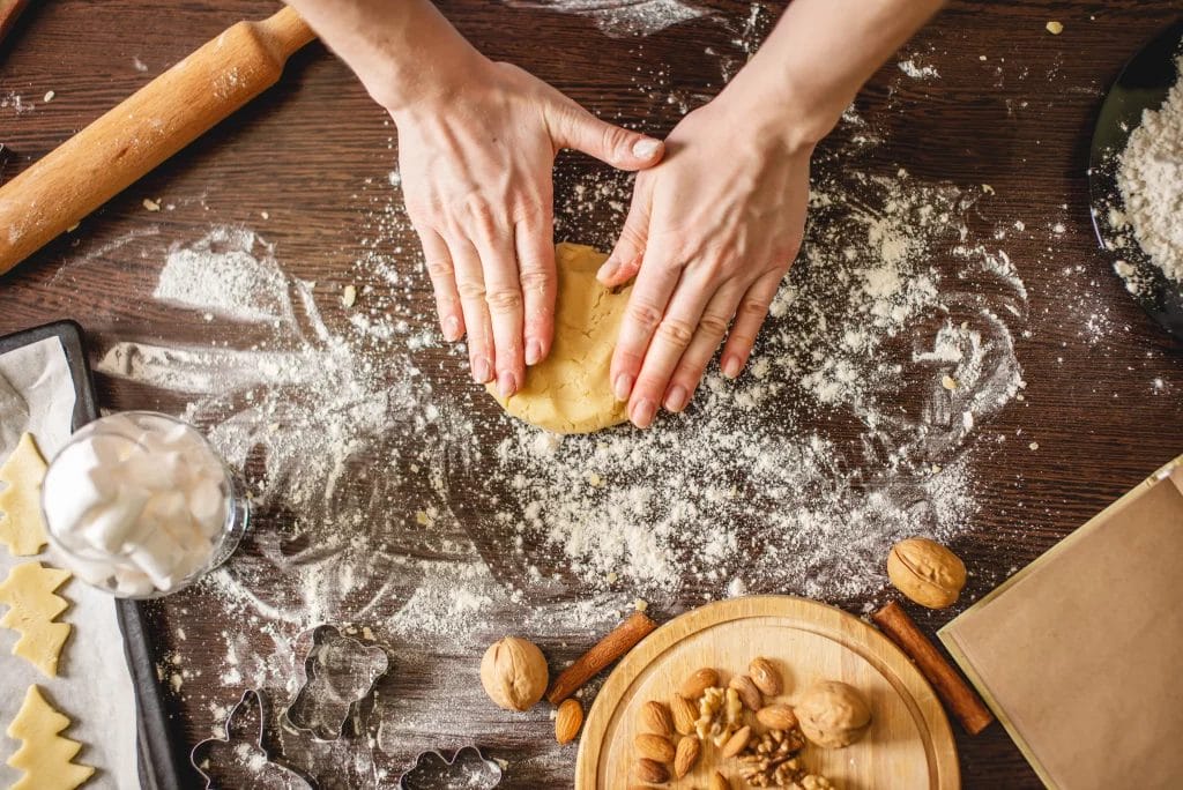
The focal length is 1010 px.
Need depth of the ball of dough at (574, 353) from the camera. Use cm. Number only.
50.9
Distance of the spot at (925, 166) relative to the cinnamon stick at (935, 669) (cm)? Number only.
25.7
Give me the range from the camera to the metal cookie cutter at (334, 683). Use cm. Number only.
51.7
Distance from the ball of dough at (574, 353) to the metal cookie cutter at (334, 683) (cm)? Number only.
20.9
